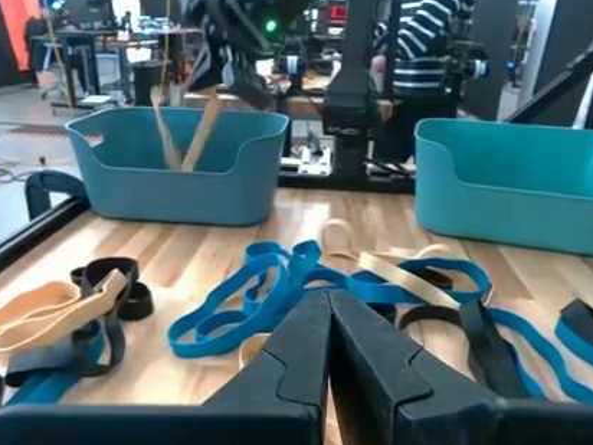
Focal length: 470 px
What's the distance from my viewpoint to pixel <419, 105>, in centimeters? Close to 175.7cm.
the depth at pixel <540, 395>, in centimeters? The camera is 32.1cm from pixel <540, 395>.
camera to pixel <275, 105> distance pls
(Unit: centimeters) Pixel <275, 105> sits about 178.0cm away.
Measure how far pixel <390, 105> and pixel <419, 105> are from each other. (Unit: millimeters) About 106mm.
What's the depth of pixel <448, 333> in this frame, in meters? Estimated at 0.403m.
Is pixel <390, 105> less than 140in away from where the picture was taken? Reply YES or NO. YES
